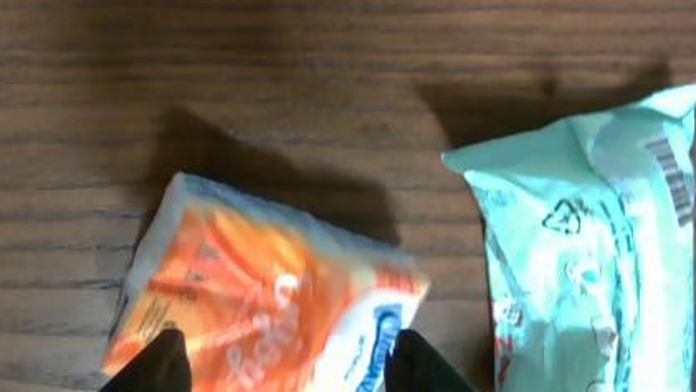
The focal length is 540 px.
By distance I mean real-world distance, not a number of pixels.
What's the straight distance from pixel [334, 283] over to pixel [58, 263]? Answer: 8.0 cm
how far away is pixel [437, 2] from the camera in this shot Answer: 15.8 cm
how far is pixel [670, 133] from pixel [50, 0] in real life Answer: 17.8 cm
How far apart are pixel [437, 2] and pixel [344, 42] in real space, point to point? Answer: 3.0 cm
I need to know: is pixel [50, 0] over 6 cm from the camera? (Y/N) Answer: Y
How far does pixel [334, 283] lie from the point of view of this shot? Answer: 13.3 cm
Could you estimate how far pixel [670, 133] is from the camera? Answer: 16.6 cm
